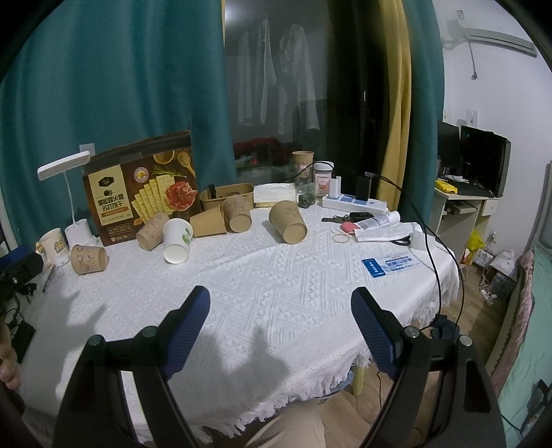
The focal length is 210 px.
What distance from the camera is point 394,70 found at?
635 mm

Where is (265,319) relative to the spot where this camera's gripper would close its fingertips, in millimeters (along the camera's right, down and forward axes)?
(-21, 90, 153)

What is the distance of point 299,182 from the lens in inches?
27.64

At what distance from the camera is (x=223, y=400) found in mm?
174

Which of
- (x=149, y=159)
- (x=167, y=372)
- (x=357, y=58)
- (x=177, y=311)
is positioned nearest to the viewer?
(x=167, y=372)

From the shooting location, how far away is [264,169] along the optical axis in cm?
113.8

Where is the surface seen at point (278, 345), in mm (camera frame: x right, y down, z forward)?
(-2, 147, 245)

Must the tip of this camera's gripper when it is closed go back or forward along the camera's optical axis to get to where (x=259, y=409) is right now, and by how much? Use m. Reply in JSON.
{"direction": "forward", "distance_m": 0.051}

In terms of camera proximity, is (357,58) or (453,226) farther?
(453,226)

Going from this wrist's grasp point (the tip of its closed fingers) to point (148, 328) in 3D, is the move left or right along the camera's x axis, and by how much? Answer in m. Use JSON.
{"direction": "left", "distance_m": 0.056}

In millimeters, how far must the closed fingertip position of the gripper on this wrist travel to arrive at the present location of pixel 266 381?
154

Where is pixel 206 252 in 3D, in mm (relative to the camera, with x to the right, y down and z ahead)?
(-158, 47, 441)

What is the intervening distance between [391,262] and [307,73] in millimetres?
1368

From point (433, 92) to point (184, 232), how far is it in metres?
1.142

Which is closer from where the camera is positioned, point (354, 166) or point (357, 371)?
point (357, 371)

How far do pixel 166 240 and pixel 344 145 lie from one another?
1.089 metres

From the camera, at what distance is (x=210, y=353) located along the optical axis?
0.230m

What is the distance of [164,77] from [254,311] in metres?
0.670

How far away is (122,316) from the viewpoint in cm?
26.5

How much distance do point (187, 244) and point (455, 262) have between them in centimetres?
59.6

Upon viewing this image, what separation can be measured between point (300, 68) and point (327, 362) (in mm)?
1582

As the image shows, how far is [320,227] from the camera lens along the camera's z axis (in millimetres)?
512

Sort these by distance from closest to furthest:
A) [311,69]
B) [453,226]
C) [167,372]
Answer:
[167,372] < [453,226] < [311,69]

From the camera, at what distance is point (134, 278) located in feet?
1.165

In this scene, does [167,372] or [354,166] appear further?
[354,166]

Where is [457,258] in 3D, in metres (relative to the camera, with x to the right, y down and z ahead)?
(1.338, 0.208, 1.166)

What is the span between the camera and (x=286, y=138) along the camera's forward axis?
4.172ft
